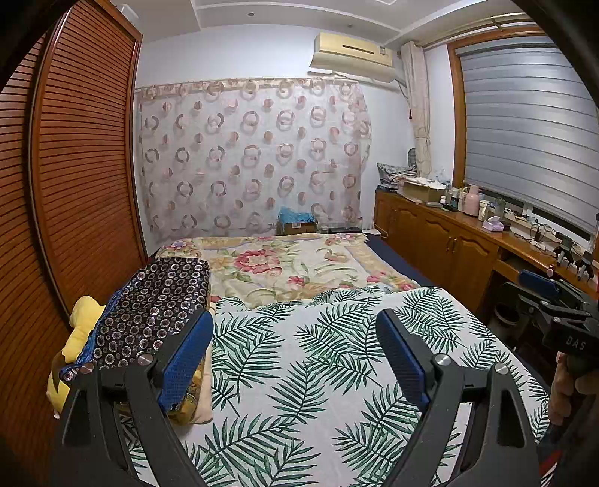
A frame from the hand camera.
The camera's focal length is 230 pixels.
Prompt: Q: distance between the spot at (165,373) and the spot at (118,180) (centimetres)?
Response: About 118.5 centimetres apart.

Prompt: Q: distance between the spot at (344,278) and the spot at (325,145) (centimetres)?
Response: About 148.9 centimetres apart.

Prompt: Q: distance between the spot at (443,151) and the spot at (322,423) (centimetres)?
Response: About 236.1 centimetres apart.

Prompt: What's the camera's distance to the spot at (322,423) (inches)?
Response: About 9.0 inches from the camera.

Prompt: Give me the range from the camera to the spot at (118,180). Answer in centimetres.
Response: 84.6 centimetres or so.

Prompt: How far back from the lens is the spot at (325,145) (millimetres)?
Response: It's about 2039 millimetres away.

